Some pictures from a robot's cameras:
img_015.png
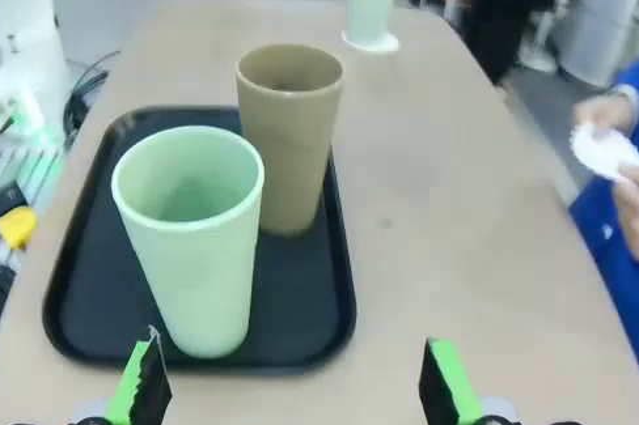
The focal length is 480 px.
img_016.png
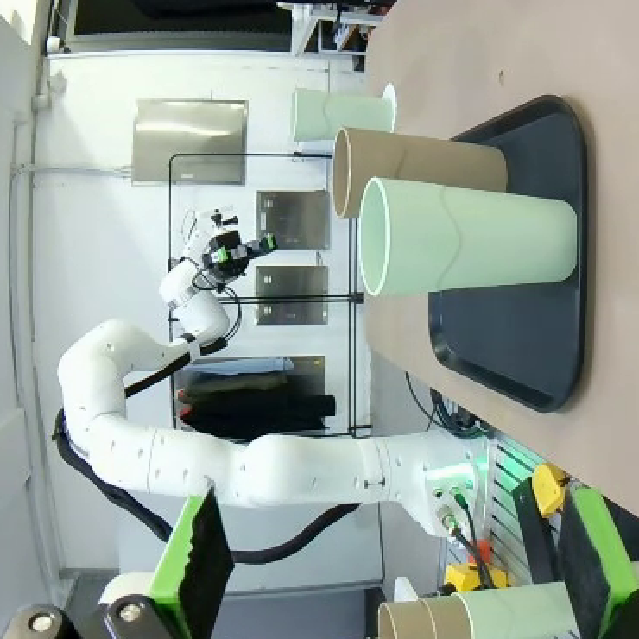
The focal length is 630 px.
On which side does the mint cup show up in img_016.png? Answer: right
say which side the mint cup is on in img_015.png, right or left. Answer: left
